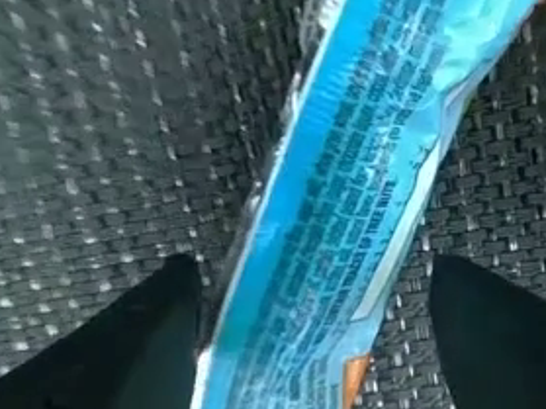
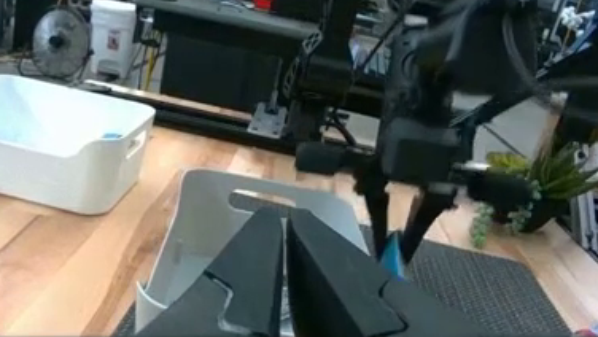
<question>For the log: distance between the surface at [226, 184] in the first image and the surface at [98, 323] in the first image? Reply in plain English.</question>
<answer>Straight-line distance, the surface at [226, 184] in the first image to the surface at [98, 323] in the first image: 4.5cm.</answer>
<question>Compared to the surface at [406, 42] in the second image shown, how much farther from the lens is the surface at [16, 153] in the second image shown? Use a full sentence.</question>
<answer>How much farther the surface at [16, 153] in the second image shown is than the surface at [406, 42] in the second image shown from the camera: 12.1cm.</answer>
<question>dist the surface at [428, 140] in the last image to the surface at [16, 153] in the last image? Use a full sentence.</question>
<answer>The distance separating the surface at [428, 140] in the last image and the surface at [16, 153] in the last image is roughly 44.1cm.</answer>
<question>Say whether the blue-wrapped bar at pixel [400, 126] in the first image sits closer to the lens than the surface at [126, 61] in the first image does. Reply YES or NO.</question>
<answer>YES</answer>
